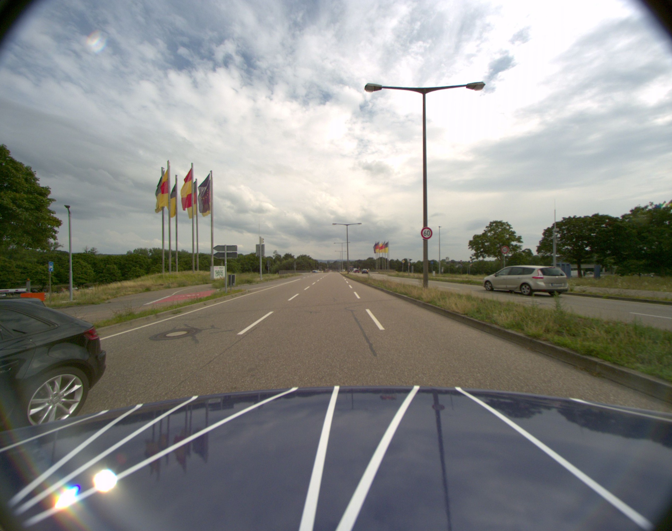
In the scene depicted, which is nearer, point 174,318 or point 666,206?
point 174,318

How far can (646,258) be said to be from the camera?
1521 inches

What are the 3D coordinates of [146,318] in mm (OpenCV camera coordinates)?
(-6471, 1715, 7988)

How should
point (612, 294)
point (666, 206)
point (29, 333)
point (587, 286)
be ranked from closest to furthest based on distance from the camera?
1. point (29, 333)
2. point (587, 286)
3. point (612, 294)
4. point (666, 206)

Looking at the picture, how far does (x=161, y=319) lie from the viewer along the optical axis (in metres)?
8.36

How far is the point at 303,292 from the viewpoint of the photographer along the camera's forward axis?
16391 millimetres

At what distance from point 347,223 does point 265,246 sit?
18386 millimetres

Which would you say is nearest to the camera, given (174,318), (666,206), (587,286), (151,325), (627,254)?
(151,325)

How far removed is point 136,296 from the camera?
19600 mm

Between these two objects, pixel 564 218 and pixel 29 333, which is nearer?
pixel 29 333

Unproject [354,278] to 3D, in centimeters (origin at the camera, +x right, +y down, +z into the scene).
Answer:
(206, 118, 2800)

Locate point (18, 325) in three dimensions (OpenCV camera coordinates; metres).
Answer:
(-3.10, 0.56, 2.30)

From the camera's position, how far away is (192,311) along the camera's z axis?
10.1 m

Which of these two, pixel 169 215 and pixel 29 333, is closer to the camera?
pixel 29 333

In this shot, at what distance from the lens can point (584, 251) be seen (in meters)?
42.0

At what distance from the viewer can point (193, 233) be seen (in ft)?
130

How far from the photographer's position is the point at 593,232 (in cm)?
3834

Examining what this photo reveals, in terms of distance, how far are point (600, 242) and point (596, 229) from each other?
2.03 m

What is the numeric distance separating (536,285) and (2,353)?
1630 cm

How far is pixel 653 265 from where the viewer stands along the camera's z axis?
131 ft

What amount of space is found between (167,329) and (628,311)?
48.5 feet

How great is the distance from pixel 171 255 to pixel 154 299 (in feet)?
86.9

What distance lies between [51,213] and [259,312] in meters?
21.4
